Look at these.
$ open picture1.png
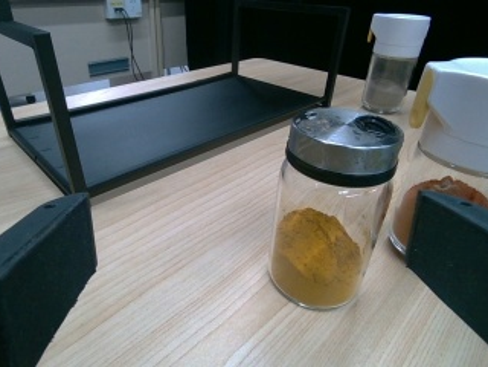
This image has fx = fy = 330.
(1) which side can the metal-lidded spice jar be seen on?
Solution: right
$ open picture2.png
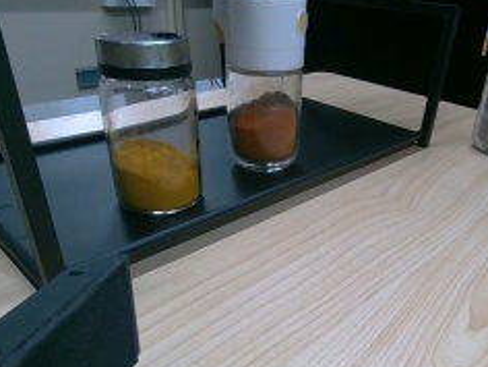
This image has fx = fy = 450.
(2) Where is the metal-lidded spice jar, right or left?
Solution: left
